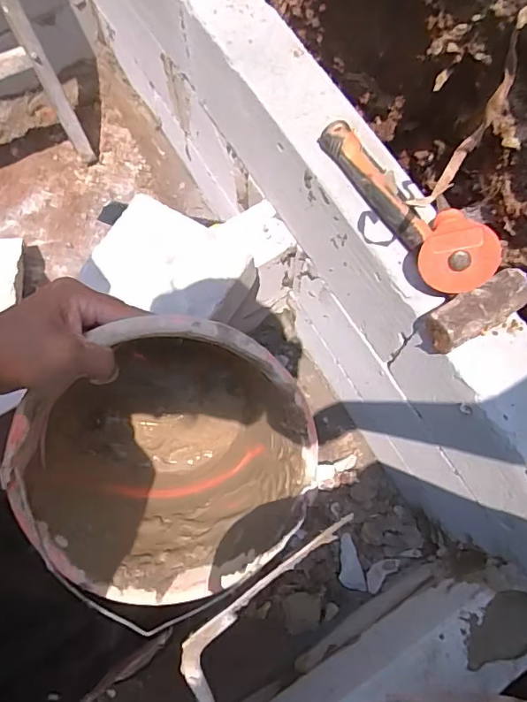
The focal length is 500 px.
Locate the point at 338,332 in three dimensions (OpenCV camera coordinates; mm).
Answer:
(134, -33, 893)

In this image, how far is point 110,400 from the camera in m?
0.535

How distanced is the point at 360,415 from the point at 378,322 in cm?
36.3

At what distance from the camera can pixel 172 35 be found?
2.818ft

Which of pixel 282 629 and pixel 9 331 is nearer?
pixel 9 331

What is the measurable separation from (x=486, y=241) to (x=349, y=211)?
0.183 metres

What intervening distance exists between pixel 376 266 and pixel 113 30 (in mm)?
1096

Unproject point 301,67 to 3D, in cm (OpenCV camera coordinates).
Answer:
(5.2, -39.3, 68.9)

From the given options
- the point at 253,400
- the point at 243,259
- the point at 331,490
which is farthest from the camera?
the point at 331,490

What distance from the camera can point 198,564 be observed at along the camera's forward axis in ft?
1.482

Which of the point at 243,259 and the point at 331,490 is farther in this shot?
the point at 331,490

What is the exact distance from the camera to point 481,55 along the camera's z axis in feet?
1.578

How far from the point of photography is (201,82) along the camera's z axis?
33.82 inches

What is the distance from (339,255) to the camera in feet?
2.331

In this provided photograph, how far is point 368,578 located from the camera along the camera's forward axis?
1016 mm

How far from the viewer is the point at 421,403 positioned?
713 mm

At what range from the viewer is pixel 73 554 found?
1.345 feet

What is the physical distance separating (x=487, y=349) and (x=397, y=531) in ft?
2.010

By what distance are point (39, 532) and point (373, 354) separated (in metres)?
0.548

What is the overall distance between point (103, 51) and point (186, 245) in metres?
1.051

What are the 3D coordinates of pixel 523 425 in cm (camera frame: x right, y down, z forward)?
(28.0, 8.1, 53.7)

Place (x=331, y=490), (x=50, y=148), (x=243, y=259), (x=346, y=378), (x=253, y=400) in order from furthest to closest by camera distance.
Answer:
(x=50, y=148), (x=331, y=490), (x=346, y=378), (x=243, y=259), (x=253, y=400)

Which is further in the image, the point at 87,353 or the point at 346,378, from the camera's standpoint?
the point at 346,378
